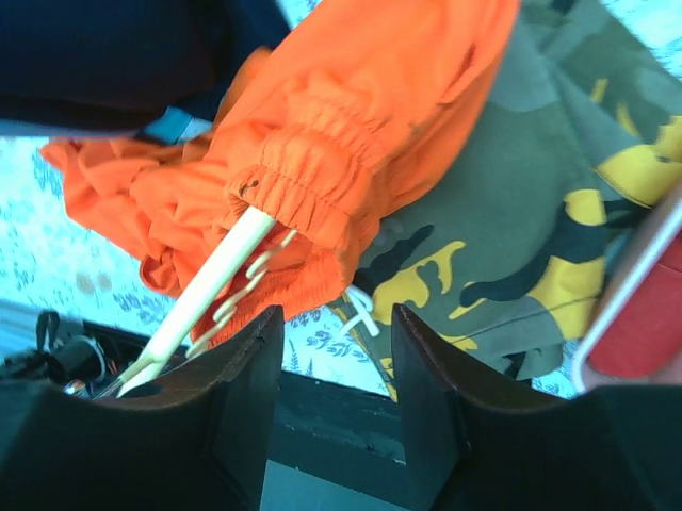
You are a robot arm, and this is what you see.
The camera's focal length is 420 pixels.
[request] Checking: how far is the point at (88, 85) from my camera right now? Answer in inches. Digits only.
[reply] 8.6
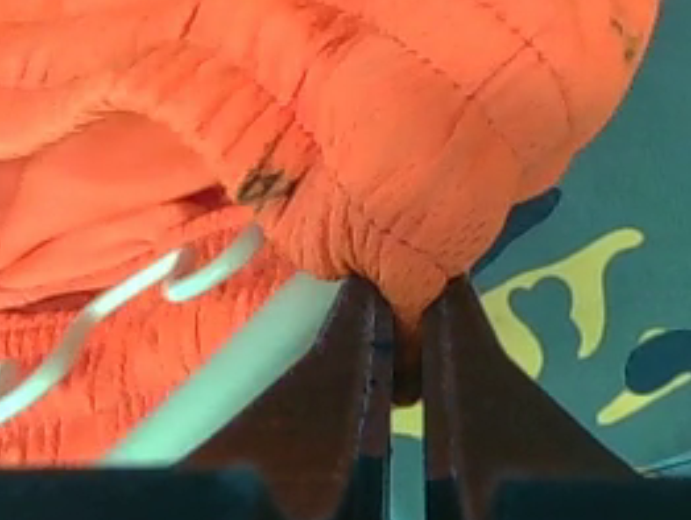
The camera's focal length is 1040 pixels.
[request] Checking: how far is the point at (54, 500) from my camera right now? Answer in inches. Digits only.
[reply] 1.4
